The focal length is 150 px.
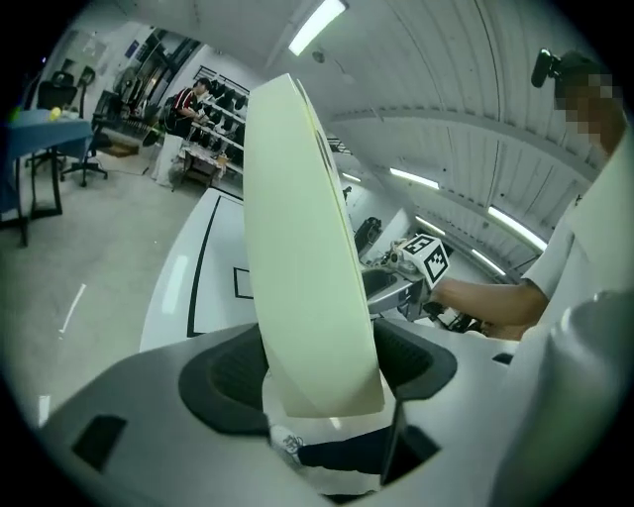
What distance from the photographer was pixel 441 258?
0.210m

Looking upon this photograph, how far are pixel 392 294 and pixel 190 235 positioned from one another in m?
0.373

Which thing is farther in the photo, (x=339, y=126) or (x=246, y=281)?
(x=339, y=126)

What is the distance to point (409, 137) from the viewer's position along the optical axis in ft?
6.827

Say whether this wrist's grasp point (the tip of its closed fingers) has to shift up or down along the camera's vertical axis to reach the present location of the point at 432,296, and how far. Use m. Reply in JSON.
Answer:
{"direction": "down", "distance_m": 0.031}

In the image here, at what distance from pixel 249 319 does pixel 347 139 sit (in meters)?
4.526

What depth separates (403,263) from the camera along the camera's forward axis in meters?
0.246

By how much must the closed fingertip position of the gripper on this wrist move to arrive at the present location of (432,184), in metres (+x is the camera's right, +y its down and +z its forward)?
(2.149, -1.298, 2.200)

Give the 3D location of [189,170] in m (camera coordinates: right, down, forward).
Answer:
(-2.005, -1.236, 1.737)

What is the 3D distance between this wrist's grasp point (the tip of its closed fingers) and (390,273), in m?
0.192

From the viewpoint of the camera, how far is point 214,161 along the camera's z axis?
65.73 inches

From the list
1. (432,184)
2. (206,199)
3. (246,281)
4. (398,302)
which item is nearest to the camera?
(398,302)

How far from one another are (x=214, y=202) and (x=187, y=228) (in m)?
0.196

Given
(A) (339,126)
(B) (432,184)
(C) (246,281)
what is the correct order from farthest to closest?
(A) (339,126) → (B) (432,184) → (C) (246,281)

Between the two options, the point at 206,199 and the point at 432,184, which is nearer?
the point at 206,199

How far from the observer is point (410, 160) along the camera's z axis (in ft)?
9.024

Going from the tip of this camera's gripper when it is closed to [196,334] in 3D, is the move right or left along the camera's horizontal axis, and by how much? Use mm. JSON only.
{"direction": "left", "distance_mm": 147}

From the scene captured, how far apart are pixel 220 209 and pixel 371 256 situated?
16.691ft

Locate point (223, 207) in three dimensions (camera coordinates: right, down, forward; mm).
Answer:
(-298, -133, 413)

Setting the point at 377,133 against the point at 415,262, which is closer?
the point at 415,262

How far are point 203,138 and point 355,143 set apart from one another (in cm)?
356.7

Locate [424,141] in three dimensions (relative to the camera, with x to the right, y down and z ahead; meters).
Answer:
(1.809, -1.870, 1.904)

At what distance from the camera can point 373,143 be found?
3082 mm

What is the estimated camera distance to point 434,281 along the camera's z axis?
207 millimetres

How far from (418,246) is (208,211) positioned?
1.620ft

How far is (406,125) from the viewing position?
1.851 metres

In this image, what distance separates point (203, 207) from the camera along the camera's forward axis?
34.1cm
